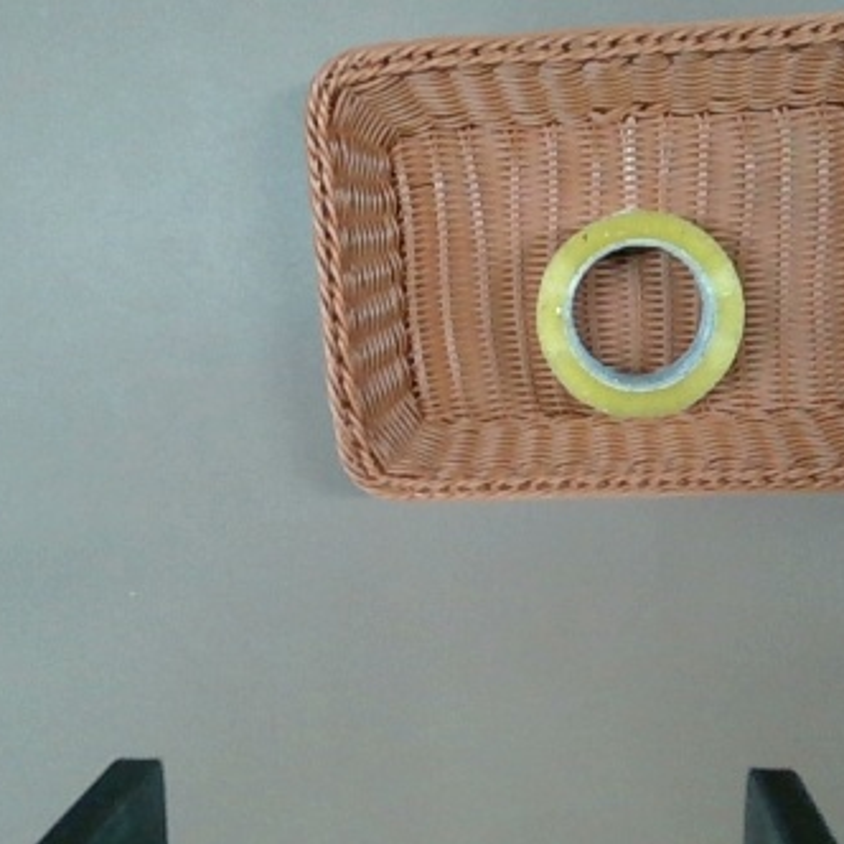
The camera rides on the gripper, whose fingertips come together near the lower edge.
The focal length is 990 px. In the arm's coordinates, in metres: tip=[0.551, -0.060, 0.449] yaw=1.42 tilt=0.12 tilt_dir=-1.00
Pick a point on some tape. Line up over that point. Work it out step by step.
Tape: pixel (631, 395)
Where the gripper would land: (564, 436)
Error right in the image ≈ 0.039 m
Error up in the image ≈ 0.028 m
Image right, in the arm's axes = (cos(yaw), sin(yaw)) = (cos(1.42), sin(1.42)) = (0.150, 0.989)
Image up, in the arm's axes = (-sin(yaw), cos(yaw)) = (-0.989, 0.150)
Move = error right × image right + error up × image up = 0.039 × (0.150, 0.989) + 0.028 × (-0.989, 0.150) = (-0.022, 0.043) m
Target = tip + move = (0.551, -0.060) + (-0.022, 0.043) = (0.529, -0.017) m
Distance to move = √((-0.022)² + 0.043²) = 0.048 m
Lined up to begin with (within 0.02 m)? 0.048 ≥ 0.02, so no
